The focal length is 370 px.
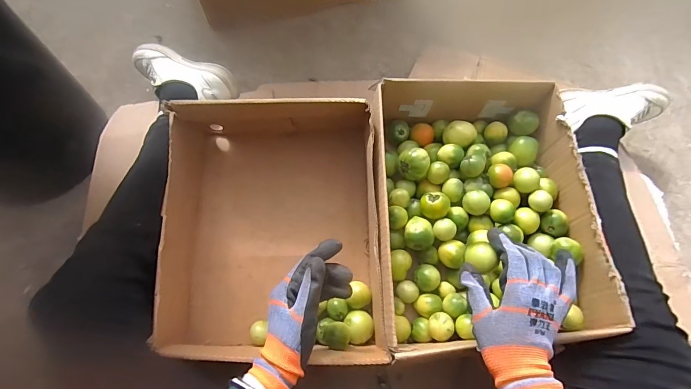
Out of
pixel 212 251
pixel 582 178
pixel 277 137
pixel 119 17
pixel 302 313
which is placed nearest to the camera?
pixel 302 313

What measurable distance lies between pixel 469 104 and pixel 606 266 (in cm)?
29.3

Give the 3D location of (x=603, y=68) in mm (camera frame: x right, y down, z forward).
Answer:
(563, -274, 803)

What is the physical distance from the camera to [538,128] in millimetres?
569

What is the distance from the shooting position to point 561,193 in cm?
52.1

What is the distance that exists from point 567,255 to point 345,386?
1.141ft

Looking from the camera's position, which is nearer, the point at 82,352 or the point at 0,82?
the point at 82,352

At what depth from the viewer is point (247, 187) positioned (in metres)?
0.589

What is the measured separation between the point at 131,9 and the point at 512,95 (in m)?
0.844

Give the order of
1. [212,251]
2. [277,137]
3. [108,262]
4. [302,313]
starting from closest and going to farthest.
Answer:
[302,313]
[108,262]
[212,251]
[277,137]

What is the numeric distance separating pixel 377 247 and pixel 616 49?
0.748 metres

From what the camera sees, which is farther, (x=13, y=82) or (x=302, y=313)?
(x=13, y=82)

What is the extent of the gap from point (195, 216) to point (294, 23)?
504 mm

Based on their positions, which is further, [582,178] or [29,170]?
[29,170]

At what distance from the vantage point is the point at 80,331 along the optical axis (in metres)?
0.375

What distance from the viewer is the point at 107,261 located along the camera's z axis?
417mm

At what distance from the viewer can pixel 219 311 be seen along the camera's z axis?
519mm

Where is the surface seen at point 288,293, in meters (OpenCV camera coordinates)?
(-0.061, 0.105, 0.392)

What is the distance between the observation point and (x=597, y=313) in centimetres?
44.8

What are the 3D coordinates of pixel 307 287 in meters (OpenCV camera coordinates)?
(-0.038, 0.094, 0.371)

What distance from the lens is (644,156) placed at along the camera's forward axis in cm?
73.7

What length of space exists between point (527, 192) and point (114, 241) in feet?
1.758

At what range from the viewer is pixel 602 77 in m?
0.806
